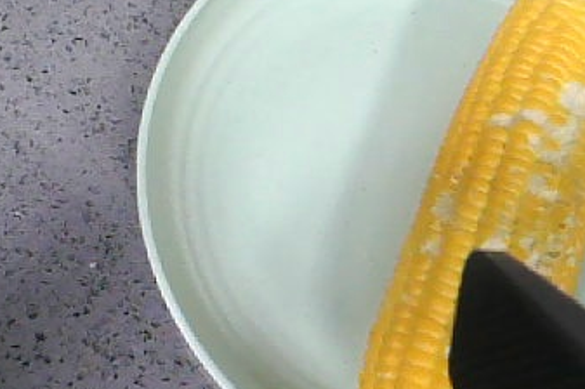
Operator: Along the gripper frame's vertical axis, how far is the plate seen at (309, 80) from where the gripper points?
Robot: Down 0.033 meters.
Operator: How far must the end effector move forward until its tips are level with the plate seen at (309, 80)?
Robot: About 0.182 meters.
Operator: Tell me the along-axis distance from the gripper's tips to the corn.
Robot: About 0.105 meters.
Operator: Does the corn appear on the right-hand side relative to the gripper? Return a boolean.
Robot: True
